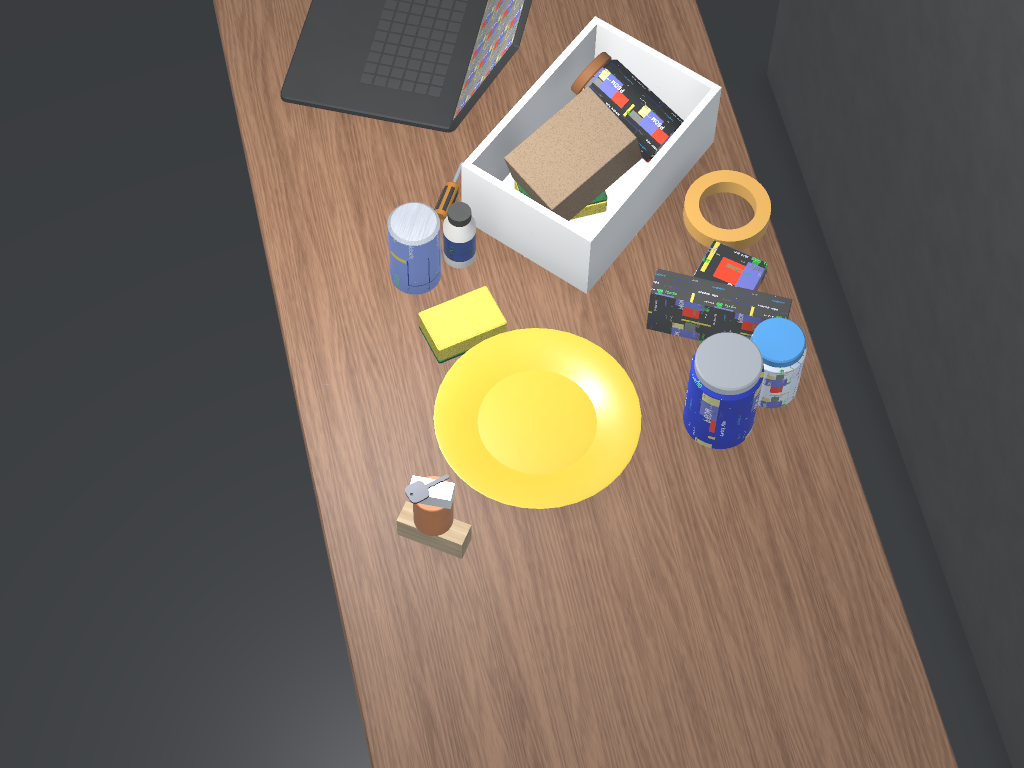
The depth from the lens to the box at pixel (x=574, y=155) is 2.92 meters.
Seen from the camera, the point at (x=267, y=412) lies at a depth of 3.70 meters.
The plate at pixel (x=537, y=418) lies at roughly 2.87 meters from the camera.
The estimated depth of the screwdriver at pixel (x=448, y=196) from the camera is 3.02 meters.
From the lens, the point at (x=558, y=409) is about 2.88 meters away.
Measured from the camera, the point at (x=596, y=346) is 2.91 meters away.
